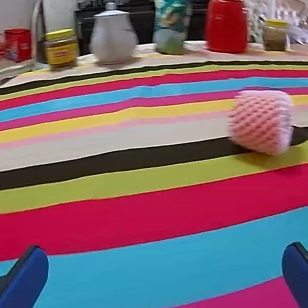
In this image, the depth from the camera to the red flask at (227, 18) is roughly 30.8 inches.
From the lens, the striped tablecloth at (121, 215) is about 10.3 inches away.
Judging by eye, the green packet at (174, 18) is 30.3 inches from the camera.
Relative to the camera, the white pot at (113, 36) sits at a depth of 27.4 inches.
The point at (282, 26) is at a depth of 32.3 inches.
